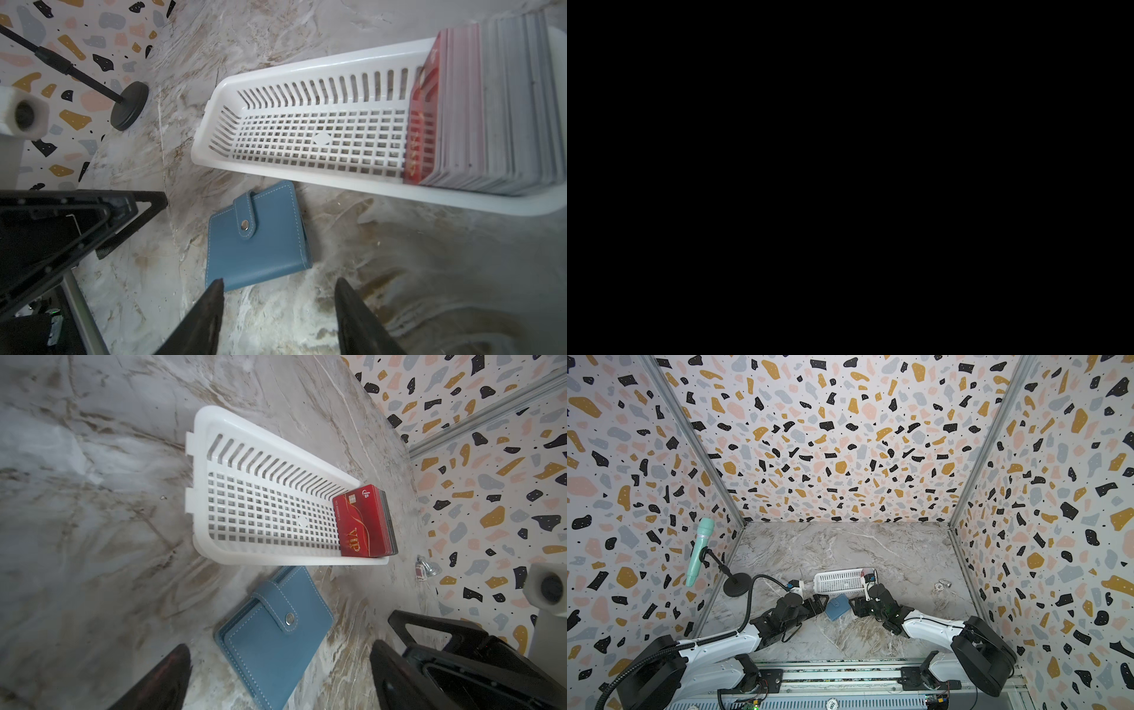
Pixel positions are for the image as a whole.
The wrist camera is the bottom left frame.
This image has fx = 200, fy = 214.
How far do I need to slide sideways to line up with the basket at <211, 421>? 4.5 centimetres left, more or less.
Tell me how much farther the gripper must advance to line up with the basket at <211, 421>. Still 9.7 centimetres.
